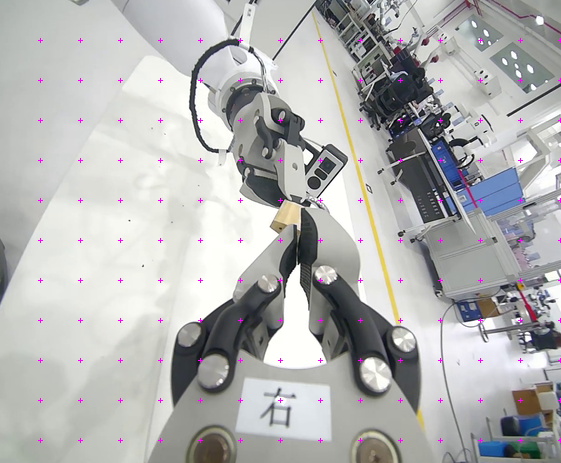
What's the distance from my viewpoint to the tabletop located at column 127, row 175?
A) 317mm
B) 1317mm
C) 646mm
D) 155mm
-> A) 317mm
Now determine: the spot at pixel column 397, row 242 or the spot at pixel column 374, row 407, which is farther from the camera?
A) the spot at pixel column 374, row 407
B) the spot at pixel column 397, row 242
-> B) the spot at pixel column 397, row 242
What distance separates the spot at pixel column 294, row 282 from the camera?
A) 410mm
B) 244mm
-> A) 410mm
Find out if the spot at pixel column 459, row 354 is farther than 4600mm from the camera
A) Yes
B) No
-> B) No
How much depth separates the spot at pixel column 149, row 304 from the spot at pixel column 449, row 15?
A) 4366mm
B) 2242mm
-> A) 4366mm
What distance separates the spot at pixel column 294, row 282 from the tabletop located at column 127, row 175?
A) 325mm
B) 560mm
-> A) 325mm
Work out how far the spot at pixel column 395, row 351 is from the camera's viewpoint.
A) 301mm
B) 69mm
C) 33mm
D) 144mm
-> B) 69mm
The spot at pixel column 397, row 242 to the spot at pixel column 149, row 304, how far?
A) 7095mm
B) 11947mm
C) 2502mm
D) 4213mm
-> C) 2502mm
